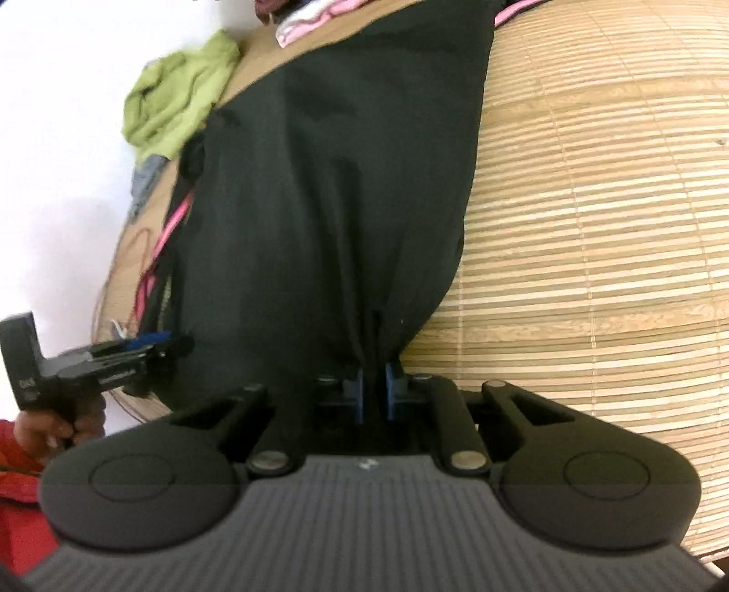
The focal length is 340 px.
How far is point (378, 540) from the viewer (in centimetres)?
4.5

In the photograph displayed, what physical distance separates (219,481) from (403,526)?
0.035 m

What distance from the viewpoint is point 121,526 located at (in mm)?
37

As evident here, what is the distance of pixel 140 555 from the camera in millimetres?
33

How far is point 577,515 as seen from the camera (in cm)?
4.4

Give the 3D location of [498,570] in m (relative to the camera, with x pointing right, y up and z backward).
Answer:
(0.019, -0.038, -0.037)

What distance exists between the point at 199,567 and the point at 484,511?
4.8 cm

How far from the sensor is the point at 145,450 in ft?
0.190

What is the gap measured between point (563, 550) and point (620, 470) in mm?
26

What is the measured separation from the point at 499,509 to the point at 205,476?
55 millimetres

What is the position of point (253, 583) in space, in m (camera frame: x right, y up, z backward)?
(-0.017, -0.038, -0.035)

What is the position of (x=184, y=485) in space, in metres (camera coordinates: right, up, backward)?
(-0.036, -0.032, -0.052)

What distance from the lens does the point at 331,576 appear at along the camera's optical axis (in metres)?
0.038

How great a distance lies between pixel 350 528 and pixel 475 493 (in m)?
0.023

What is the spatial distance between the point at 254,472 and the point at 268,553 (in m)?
0.020

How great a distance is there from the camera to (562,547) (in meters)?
0.038

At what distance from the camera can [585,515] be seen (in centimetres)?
4.3

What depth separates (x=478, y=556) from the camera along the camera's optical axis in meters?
0.040
